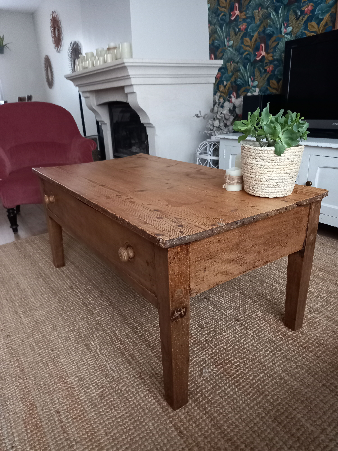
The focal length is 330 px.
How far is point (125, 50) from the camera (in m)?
2.593
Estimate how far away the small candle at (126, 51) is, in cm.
263.7
